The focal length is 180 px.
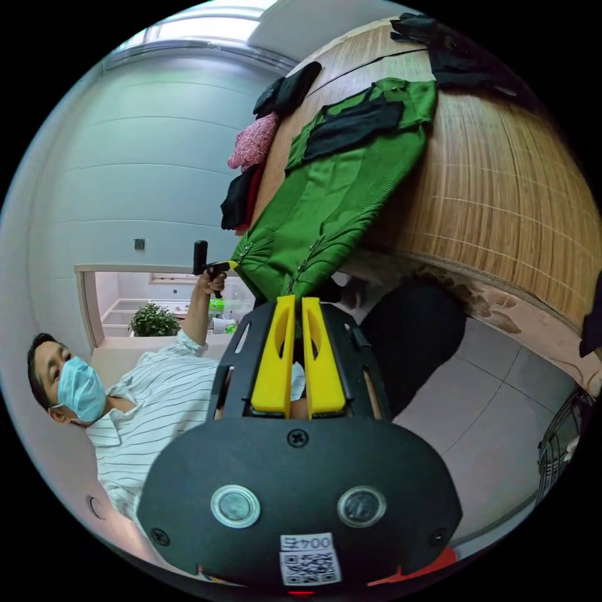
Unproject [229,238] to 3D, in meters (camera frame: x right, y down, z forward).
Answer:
(-0.852, -0.796, 1.855)

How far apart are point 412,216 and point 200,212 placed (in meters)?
2.018

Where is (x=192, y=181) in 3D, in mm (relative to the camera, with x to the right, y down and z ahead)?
(-1162, -1321, 1354)

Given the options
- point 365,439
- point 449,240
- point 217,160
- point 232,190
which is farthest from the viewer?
point 217,160

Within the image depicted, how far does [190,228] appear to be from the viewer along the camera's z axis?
1.552 m

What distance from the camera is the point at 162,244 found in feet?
4.711

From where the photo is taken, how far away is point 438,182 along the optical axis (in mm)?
212

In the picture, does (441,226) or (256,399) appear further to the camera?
(441,226)

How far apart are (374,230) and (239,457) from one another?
0.405m

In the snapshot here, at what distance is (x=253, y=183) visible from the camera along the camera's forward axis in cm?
90.4

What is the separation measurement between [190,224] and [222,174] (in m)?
0.656

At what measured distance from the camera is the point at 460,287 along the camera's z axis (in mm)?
229

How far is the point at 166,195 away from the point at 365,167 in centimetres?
198.1

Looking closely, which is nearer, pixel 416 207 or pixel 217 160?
pixel 416 207

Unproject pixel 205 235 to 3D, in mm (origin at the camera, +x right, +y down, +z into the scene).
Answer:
(-1074, -787, 1669)

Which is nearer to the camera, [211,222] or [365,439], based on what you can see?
[365,439]

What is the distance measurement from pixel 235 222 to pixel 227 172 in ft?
3.831

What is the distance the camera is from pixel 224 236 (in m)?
1.805

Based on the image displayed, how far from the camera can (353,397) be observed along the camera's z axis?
0.062 meters

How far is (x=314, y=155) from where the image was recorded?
48.3 cm

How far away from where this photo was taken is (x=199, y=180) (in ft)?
4.544

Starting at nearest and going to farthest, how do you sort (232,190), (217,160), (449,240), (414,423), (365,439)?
(365,439), (449,240), (414,423), (232,190), (217,160)

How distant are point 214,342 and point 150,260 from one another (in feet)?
4.957
